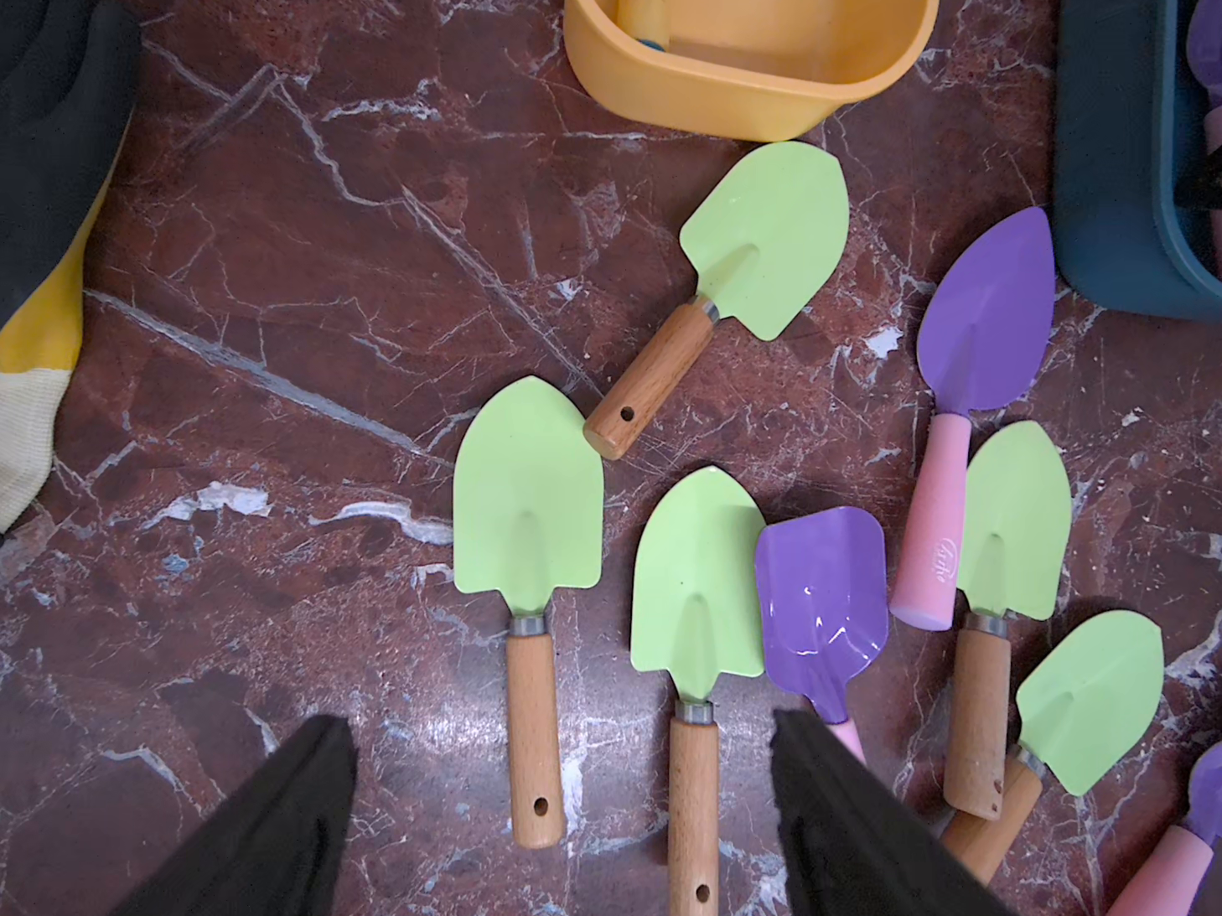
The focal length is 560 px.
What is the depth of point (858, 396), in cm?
30.2
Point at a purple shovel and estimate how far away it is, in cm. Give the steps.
Position in the image: (989, 318)
Edges: (890, 608), (1028, 208)
Apparent span = √((1028 − 890)² + (608 − 208)²) = 423 px
Physical span ≈ 21.1 cm
Depth = focal length × physical span ÷ apparent span = 560 × 21.1 ÷ 423 = 27.9 cm
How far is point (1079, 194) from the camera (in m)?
0.289
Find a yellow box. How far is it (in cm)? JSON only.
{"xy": [799, 4], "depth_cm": 29.6}
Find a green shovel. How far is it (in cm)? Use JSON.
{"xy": [530, 494], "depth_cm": 27.5}
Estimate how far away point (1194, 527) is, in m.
0.326
